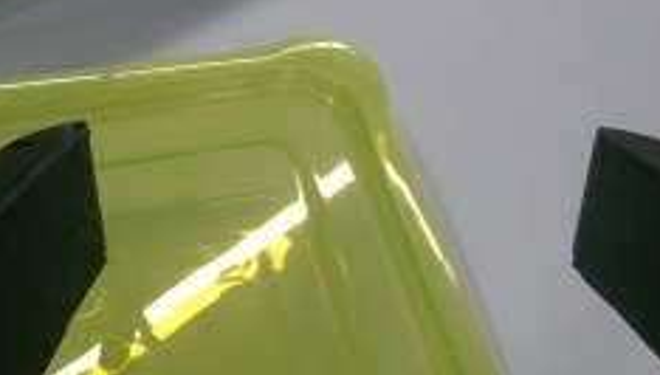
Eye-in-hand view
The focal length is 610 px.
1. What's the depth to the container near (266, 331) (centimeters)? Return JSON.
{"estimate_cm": 17.0}
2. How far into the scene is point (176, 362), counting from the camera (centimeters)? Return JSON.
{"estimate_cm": 16.1}
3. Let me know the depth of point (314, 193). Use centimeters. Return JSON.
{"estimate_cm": 19.4}
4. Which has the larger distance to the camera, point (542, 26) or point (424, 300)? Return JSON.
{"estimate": "point (542, 26)"}
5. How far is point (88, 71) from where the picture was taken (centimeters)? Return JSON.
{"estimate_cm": 20.0}
